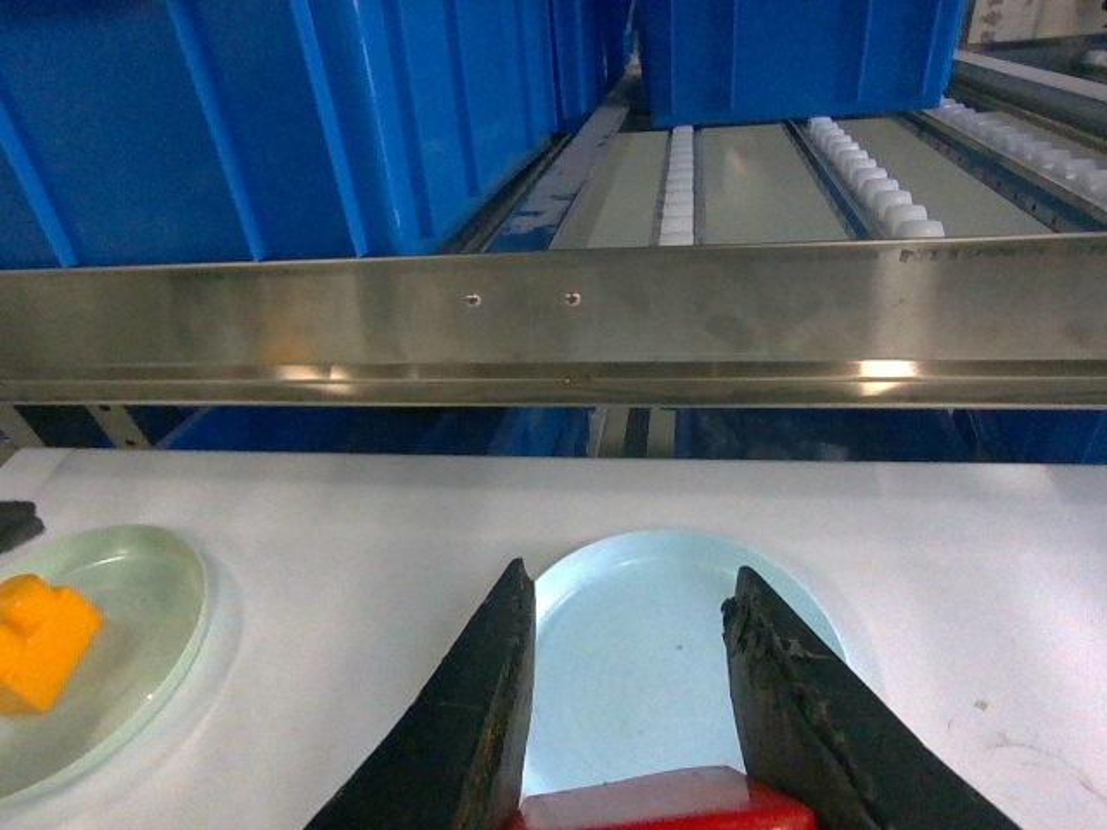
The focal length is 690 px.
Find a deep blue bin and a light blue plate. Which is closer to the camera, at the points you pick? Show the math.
Deep blue bin: at (723, 61), depth ~ 73.7 cm
Light blue plate: at (135, 571), depth ~ 46.4 cm
Depths: 46.4 < 73.7
Closer: light blue plate
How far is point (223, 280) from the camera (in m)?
0.403
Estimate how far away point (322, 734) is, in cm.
36.9
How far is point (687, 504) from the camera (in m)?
0.457
